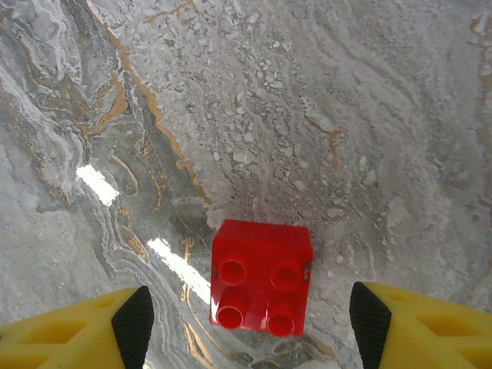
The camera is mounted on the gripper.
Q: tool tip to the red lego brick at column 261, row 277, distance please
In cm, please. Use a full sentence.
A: The red lego brick at column 261, row 277 lies roughly 0.7 cm from the fingertips.
